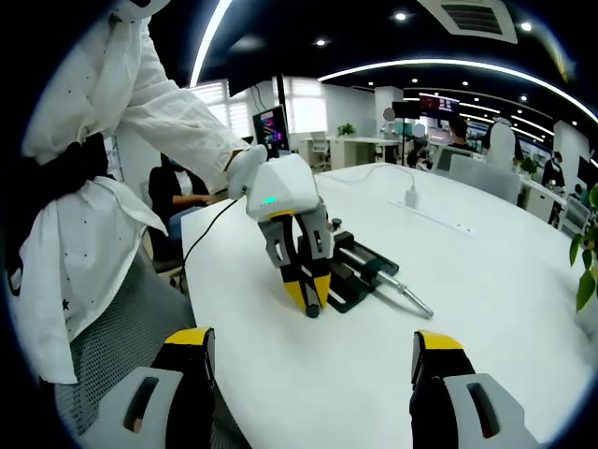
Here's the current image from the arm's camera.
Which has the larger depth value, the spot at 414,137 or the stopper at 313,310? the spot at 414,137
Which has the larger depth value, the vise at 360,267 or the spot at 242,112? the spot at 242,112
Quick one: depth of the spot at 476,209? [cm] 51.8cm
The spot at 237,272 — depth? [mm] 342mm
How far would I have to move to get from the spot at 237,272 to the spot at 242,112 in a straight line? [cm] 468.6cm
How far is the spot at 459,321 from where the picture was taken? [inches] 8.0in
